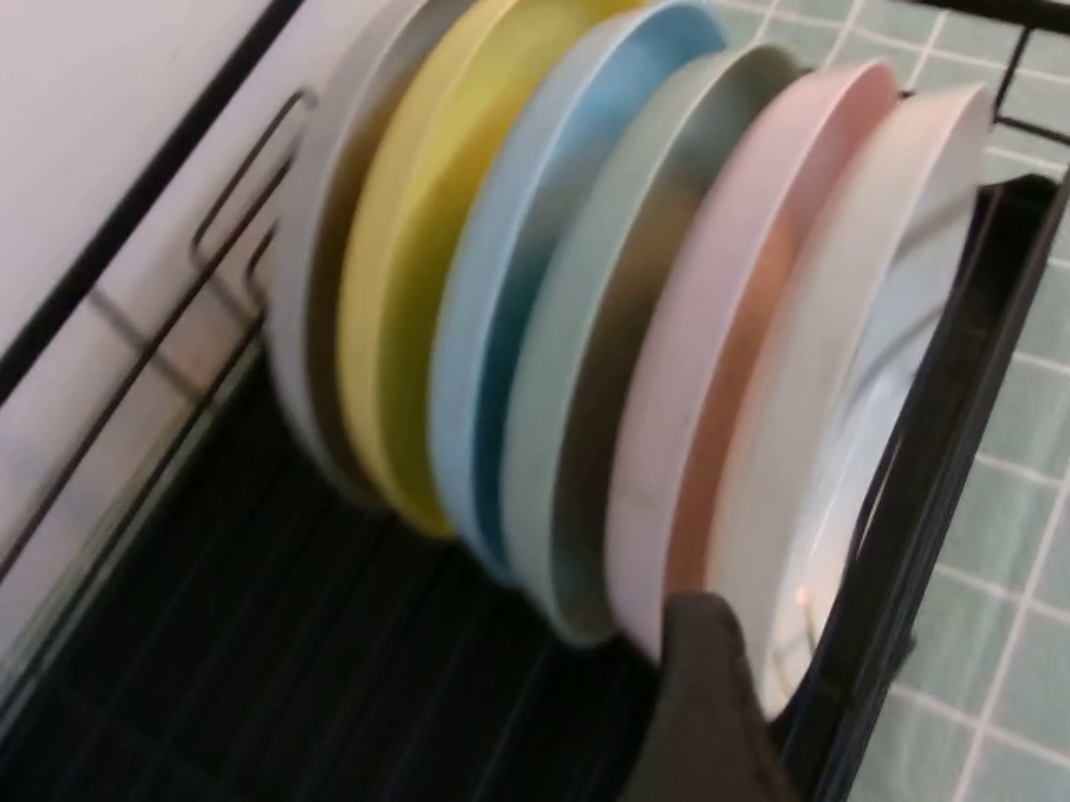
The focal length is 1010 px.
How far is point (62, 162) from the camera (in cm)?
37.8
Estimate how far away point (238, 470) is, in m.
0.48
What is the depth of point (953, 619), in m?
0.38
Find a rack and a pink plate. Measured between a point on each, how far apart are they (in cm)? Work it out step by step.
Rack: at (313, 585), depth ≈ 44.6 cm
Pink plate: at (753, 226), depth ≈ 24.3 cm
Gap in the image plane ≈ 19.2 cm
Depth gap = 44.6 - 24.3 = 20.3 cm
Straight-line distance = √(gap in the image plane² + depth gap²) = √(19.2² + 20.3²) = 27.9 cm
